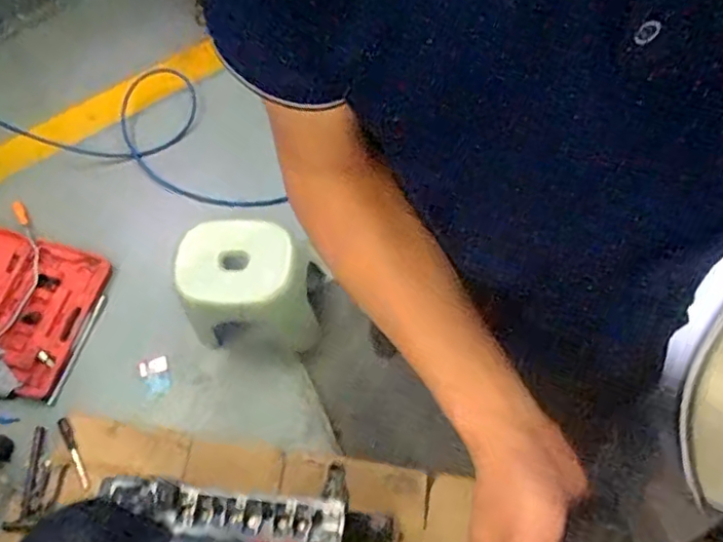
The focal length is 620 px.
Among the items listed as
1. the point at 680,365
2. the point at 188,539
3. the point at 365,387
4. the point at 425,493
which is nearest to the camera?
the point at 680,365

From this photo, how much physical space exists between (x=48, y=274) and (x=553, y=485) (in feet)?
5.55

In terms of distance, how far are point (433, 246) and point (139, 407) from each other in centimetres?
140.0

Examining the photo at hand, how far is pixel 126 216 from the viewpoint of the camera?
183.1cm

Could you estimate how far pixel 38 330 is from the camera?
66.06 inches

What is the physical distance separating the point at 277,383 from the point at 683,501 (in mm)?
1026

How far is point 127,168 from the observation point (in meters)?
1.90

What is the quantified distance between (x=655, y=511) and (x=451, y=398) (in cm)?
48.0

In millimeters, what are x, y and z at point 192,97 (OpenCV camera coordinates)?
(-548, -564, 2014)

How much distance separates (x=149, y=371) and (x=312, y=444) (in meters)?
0.47

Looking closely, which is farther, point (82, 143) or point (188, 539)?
point (82, 143)

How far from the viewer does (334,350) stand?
63.94 inches

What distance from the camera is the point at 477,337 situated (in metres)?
0.45

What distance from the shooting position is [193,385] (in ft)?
5.23

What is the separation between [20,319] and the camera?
1692mm

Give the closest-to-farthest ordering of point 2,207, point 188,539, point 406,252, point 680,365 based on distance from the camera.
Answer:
point 406,252, point 680,365, point 188,539, point 2,207

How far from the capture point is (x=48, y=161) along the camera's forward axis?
76.03 inches

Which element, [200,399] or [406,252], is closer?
[406,252]

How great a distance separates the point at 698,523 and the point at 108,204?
5.526ft

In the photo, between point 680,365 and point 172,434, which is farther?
point 172,434

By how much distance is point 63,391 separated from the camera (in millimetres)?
1618

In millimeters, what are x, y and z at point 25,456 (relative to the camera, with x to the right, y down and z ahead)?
(-834, 459, 1540)

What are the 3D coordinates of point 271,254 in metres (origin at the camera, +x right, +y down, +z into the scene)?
(-0.208, -0.039, 1.439)
